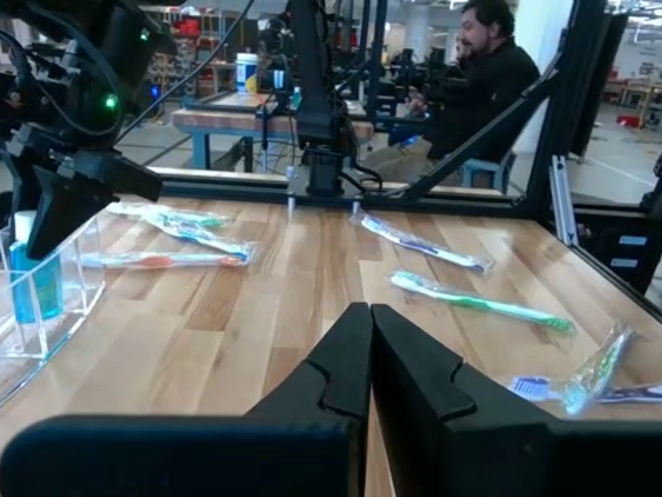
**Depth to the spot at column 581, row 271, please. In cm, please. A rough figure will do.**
64

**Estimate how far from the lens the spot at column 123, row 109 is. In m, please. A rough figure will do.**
0.34

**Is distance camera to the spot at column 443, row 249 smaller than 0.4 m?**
No

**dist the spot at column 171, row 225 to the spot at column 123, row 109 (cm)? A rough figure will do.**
32

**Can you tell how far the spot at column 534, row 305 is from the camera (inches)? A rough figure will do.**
21

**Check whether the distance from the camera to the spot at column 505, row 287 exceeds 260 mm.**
Yes

